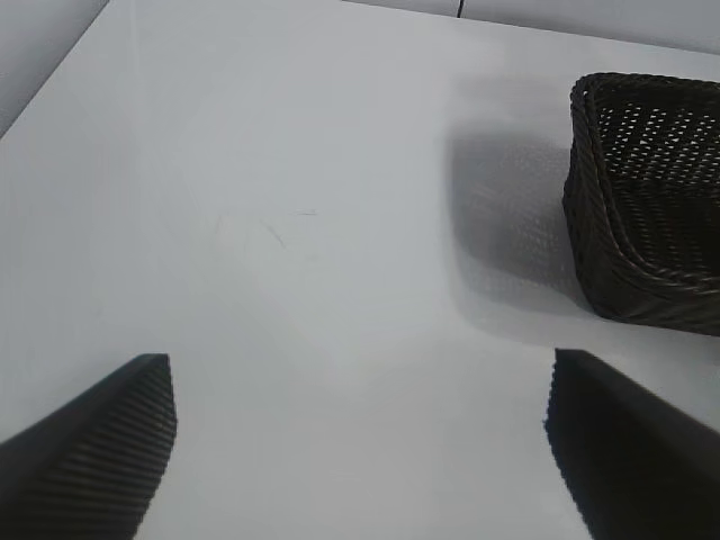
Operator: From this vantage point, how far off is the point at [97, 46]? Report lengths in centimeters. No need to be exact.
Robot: 57 cm
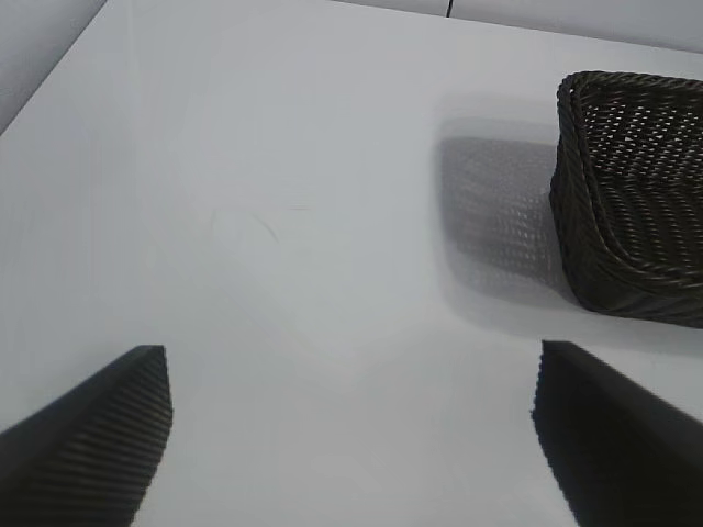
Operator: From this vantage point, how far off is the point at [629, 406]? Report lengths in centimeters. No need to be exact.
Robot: 9 cm
